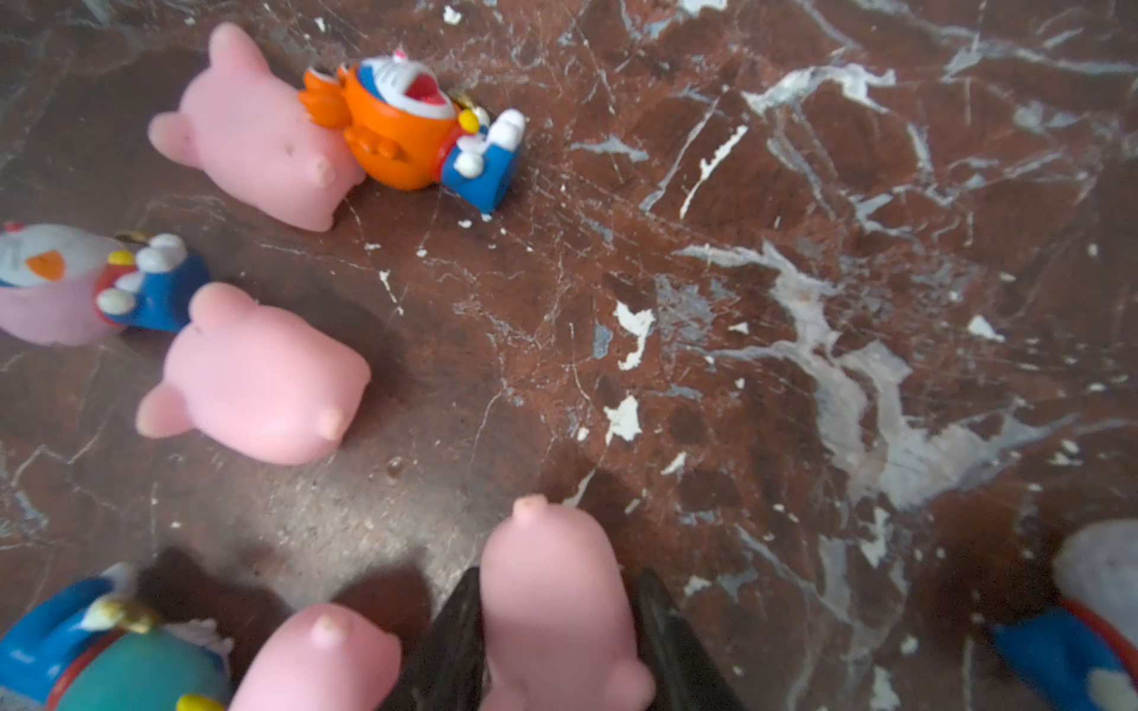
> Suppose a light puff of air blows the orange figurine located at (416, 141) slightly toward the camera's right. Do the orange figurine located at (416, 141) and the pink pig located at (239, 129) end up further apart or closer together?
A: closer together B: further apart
B
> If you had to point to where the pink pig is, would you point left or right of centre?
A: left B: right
A
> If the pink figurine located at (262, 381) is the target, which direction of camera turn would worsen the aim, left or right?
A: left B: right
B
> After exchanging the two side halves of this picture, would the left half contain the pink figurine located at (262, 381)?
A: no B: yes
A
